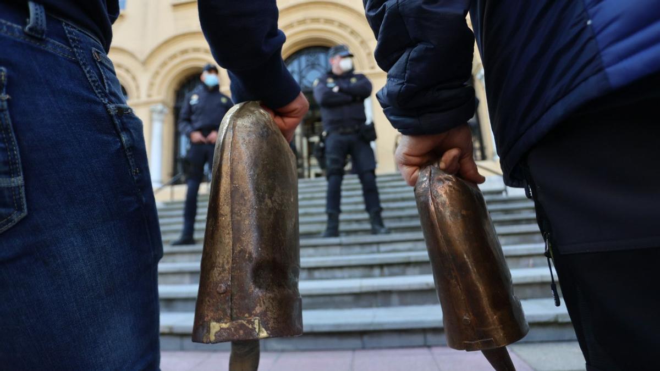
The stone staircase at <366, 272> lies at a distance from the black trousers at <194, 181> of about 2.07 m.
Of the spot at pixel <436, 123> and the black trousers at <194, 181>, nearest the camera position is the spot at pixel <436, 123>.
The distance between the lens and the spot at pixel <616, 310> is 1.07 m.
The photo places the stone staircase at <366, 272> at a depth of 3.20 m.
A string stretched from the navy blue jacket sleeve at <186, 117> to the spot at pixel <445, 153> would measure 3.95 m.
